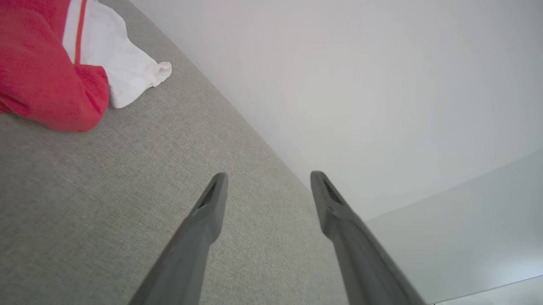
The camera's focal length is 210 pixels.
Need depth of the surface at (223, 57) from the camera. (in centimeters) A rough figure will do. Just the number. 53
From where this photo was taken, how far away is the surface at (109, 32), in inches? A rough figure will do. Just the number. 9
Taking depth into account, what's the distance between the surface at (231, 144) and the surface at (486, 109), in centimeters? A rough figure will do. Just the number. 73
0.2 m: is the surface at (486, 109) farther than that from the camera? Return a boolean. True
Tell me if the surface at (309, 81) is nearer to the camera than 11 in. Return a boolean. False
